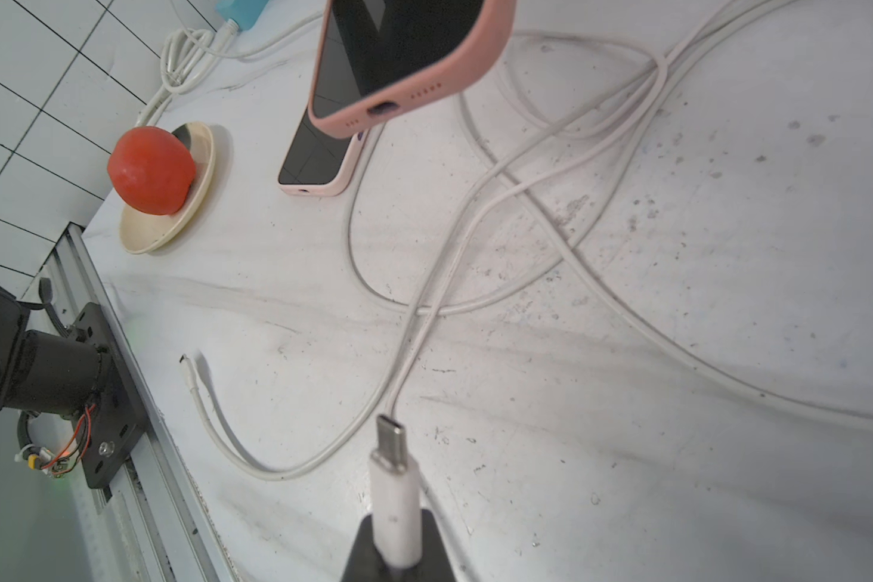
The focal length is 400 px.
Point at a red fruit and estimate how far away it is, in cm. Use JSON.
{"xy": [152, 171], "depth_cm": 38.4}
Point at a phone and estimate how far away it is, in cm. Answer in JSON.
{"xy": [422, 4], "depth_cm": 11.0}
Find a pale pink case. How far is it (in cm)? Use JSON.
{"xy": [466, 64], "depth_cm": 8.9}
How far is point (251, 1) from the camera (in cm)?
48.5
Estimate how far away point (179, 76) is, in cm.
54.3
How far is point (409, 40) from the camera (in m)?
0.11
